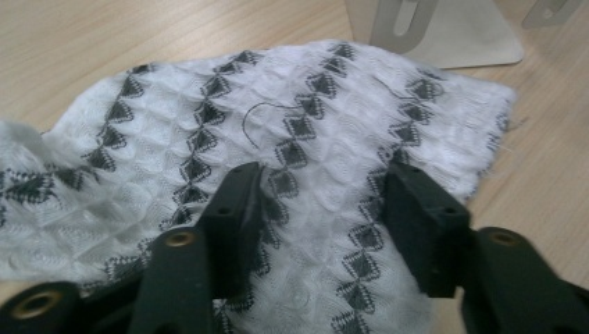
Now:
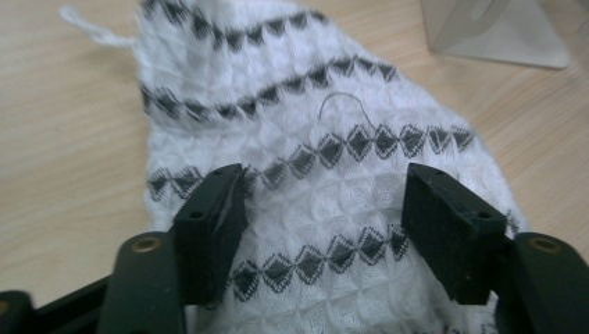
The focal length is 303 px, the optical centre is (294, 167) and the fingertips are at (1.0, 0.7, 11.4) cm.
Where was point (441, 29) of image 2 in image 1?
[369, 39]
